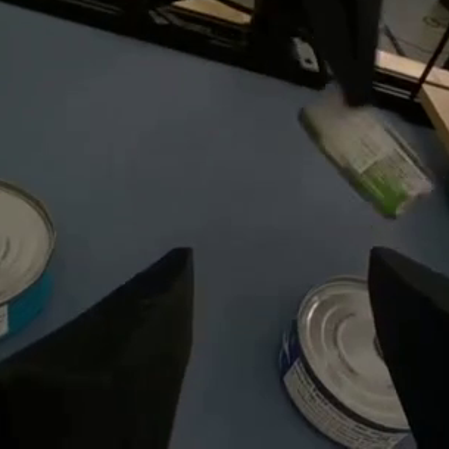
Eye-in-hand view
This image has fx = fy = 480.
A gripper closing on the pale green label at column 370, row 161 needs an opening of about 31 mm.
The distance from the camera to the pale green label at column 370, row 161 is 235 mm.
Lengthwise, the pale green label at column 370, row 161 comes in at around 67 mm.
